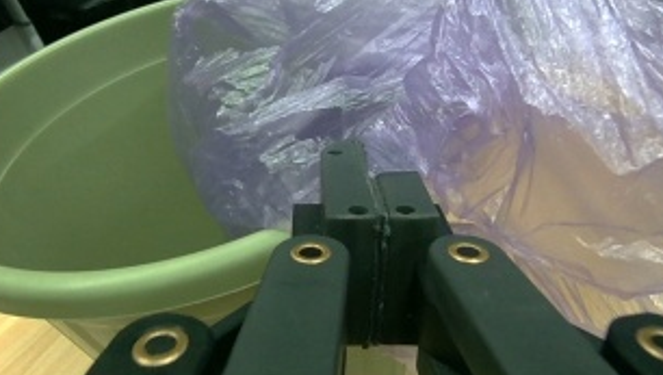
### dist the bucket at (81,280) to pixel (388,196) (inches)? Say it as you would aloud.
Three inches.

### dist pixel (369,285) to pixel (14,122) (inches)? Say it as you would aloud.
Eight inches.

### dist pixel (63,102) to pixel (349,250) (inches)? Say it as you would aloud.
Nine inches.

